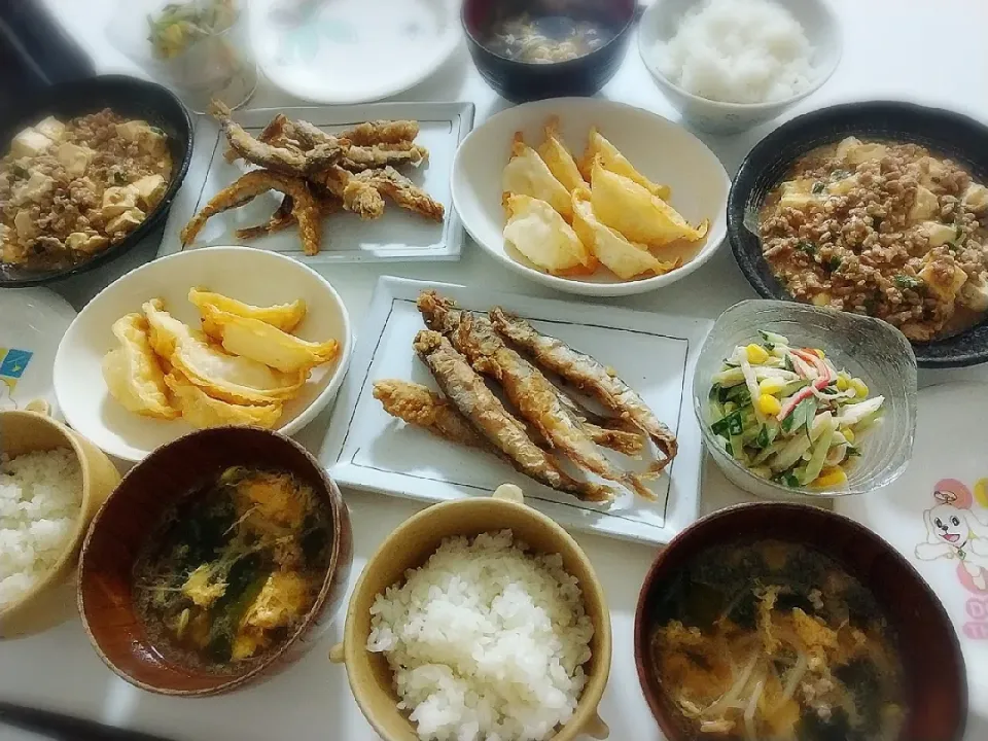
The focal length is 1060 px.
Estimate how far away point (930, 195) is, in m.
0.546
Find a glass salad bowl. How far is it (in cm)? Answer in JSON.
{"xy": [843, 354], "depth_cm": 51.9}
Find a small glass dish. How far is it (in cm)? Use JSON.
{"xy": [847, 354], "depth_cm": 51.7}
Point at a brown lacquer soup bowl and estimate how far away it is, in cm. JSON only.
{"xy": [142, 526], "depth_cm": 47.5}
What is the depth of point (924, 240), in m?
0.538
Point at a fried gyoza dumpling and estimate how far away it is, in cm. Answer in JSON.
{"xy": [217, 364], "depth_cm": 54.8}
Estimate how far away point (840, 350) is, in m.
0.519
